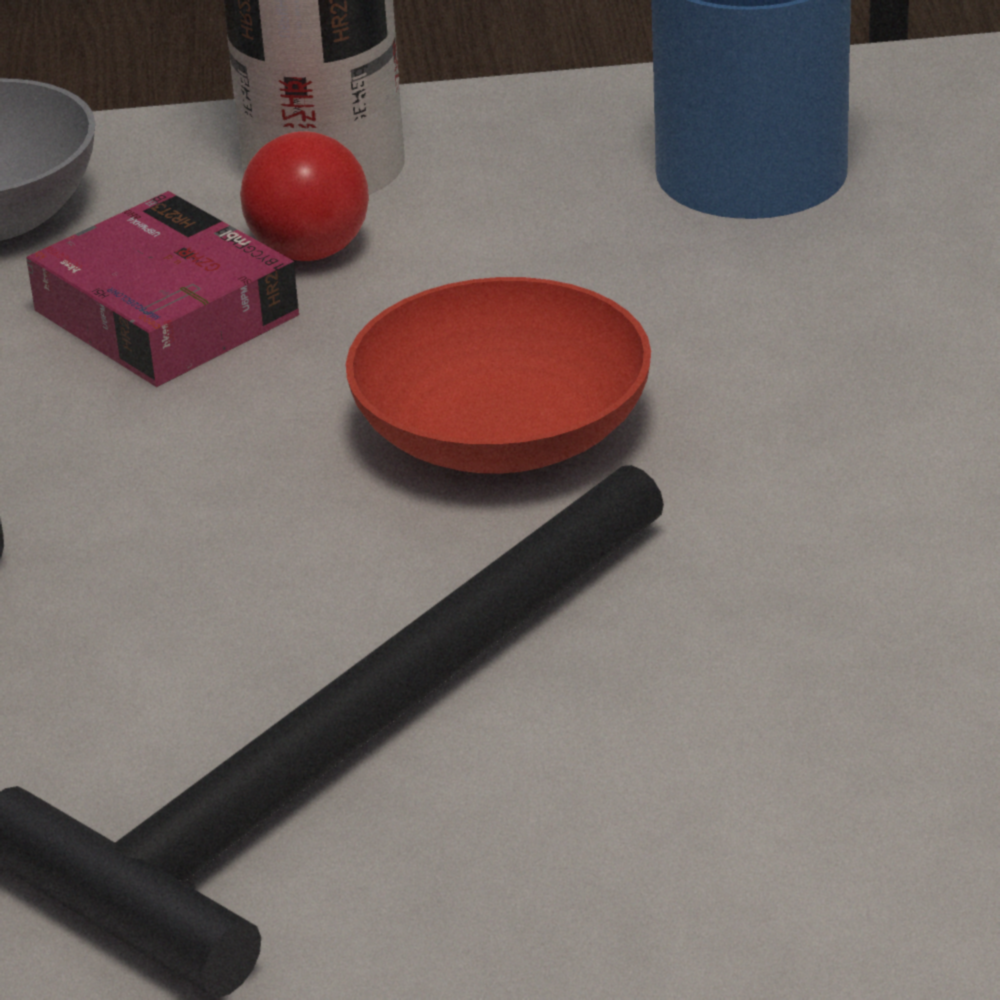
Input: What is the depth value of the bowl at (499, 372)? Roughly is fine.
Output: roughly 4 ft
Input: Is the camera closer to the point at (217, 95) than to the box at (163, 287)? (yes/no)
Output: no
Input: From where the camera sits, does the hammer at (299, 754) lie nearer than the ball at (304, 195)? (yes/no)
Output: yes
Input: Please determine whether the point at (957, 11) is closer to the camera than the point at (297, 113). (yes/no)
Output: no
